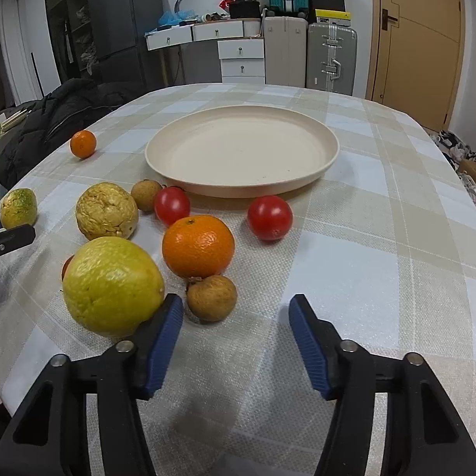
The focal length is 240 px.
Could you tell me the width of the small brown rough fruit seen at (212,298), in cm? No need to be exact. Probably around 3 cm.
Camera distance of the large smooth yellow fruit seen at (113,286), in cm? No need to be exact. Close to 9 cm.
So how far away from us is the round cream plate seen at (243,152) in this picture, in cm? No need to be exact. 24 cm, roughly.
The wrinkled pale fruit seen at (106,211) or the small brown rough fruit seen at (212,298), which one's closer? The small brown rough fruit, it seems.
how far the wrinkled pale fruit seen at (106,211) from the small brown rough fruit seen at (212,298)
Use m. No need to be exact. The distance is about 0.09 m.
